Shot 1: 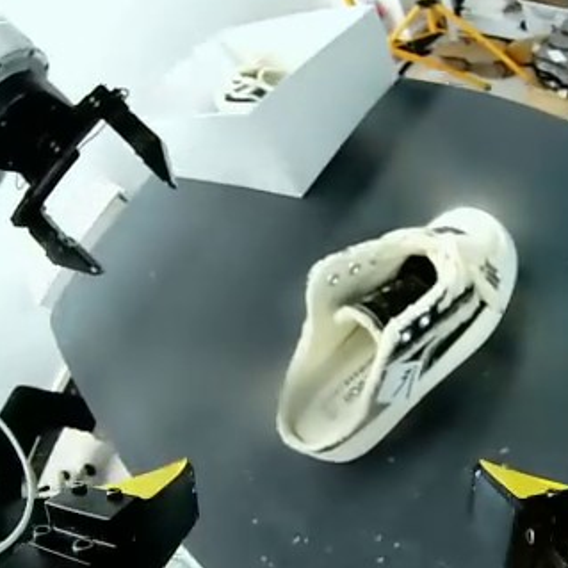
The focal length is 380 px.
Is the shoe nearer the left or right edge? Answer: right
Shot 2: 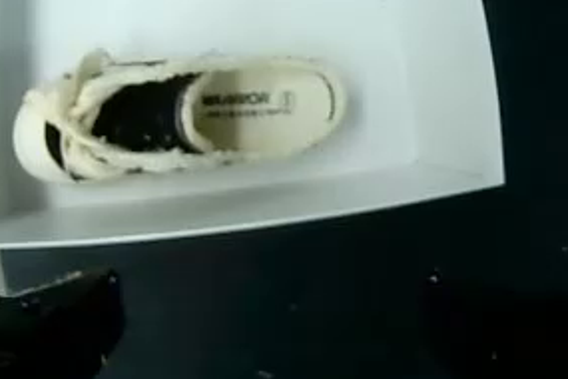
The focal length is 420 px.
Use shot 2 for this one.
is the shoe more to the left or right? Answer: left
